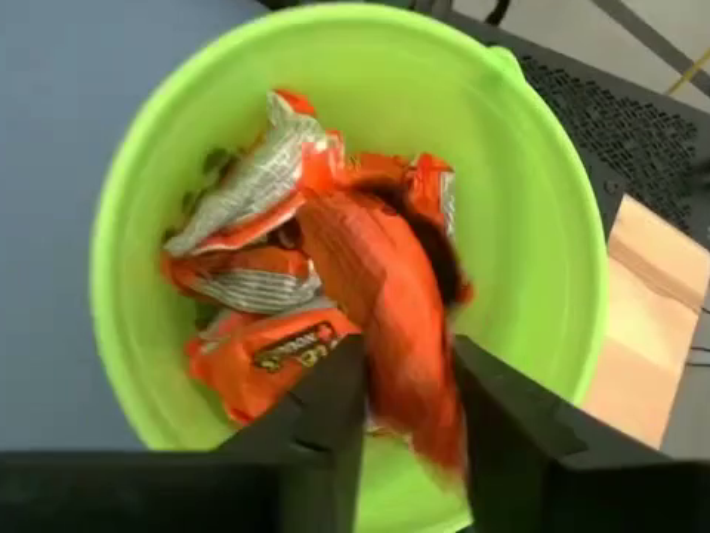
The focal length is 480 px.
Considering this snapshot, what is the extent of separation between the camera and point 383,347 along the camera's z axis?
91 millimetres

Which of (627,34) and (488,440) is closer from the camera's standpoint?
(488,440)

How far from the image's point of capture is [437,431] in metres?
0.089

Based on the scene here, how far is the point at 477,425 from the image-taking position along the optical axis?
0.082 meters

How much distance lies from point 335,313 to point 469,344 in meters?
0.060

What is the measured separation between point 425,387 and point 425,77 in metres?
0.104

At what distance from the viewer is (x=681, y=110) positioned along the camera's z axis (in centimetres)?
68.9

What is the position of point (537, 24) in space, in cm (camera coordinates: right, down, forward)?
(52.0, -68.8, 134.2)

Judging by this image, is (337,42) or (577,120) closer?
(337,42)

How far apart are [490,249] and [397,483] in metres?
0.092

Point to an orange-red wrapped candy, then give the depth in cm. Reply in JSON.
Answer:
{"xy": [383, 302], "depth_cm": 9.1}

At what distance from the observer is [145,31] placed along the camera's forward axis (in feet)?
0.728

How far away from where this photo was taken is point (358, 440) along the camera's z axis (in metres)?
0.080

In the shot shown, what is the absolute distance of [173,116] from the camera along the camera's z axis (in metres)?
0.120

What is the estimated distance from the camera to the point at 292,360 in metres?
0.149

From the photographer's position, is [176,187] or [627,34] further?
[627,34]

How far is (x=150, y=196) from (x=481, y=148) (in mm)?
109

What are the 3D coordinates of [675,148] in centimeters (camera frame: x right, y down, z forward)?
(46.5, -17.1, 67.9)
